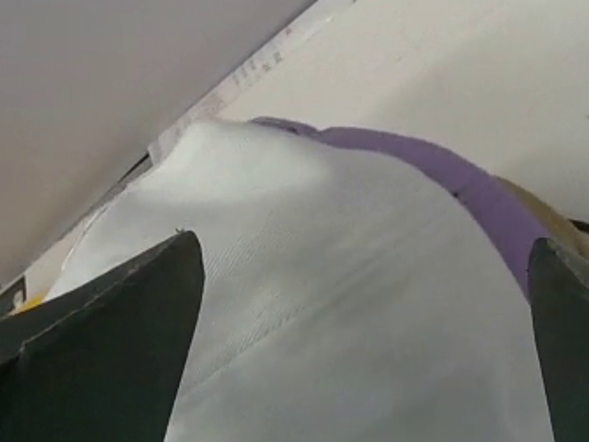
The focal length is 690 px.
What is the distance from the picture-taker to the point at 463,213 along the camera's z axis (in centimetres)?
18.8

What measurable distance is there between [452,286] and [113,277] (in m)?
0.098

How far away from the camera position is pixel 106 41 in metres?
0.559

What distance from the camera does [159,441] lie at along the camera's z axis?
0.130 metres

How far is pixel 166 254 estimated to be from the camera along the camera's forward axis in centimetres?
13.3

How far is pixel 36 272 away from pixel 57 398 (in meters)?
0.868

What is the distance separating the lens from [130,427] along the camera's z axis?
117mm

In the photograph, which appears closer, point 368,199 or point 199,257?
point 199,257

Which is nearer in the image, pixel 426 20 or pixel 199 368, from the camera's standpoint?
pixel 199 368

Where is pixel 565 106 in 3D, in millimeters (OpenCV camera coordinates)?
(153, -64, 371)

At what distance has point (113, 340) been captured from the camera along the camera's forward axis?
10.8cm

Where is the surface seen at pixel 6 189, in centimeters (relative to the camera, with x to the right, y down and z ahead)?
(-29.8, -3.5, 76.6)

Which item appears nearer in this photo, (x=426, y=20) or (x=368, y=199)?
(x=368, y=199)

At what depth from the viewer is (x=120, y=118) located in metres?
0.675

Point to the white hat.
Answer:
[305, 340]

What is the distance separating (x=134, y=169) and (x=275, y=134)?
1.929 ft

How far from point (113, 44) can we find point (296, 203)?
0.420 metres

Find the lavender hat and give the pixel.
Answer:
[445,173]

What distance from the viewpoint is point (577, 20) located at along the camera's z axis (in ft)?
1.204
